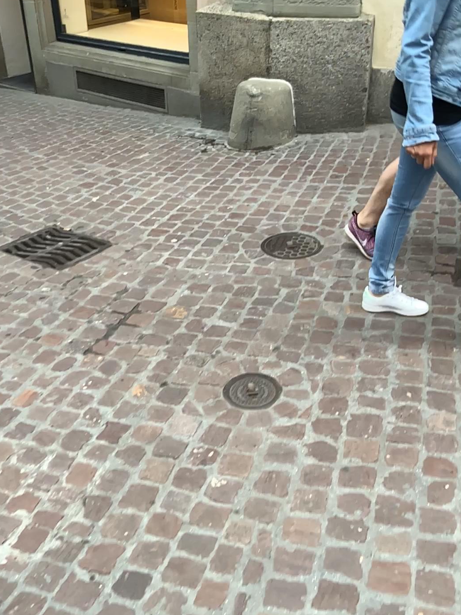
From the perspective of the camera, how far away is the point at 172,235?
3667mm

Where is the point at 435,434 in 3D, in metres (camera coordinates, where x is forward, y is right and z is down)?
(2.21, 0.63, 0.39)

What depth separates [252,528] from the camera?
1937 millimetres

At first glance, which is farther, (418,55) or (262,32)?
(262,32)

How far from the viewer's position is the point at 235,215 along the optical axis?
3818 mm

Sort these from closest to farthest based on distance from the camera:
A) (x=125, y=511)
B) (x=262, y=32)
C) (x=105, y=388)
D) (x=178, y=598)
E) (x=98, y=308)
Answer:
(x=178, y=598) < (x=125, y=511) < (x=105, y=388) < (x=98, y=308) < (x=262, y=32)

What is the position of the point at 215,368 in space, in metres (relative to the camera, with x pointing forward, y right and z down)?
(2.61, -0.06, 0.22)

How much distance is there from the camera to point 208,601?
5.72 feet

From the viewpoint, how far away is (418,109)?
2.17 meters

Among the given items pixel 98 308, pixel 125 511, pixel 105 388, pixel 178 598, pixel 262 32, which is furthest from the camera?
pixel 262 32

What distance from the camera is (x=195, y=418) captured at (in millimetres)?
2369

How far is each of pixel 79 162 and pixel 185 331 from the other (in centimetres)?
245

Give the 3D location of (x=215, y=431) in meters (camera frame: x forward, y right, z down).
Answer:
(2.30, -0.05, 0.40)

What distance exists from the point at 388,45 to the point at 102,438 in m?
3.50

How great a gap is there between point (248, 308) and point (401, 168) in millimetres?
861

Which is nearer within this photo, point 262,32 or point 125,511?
point 125,511

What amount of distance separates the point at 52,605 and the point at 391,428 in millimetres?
1123

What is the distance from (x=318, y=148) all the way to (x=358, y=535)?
3.17m

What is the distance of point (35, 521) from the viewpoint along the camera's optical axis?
200 cm

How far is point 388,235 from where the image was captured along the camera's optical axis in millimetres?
2757

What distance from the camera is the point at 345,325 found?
2786 millimetres

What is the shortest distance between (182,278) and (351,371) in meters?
1.03
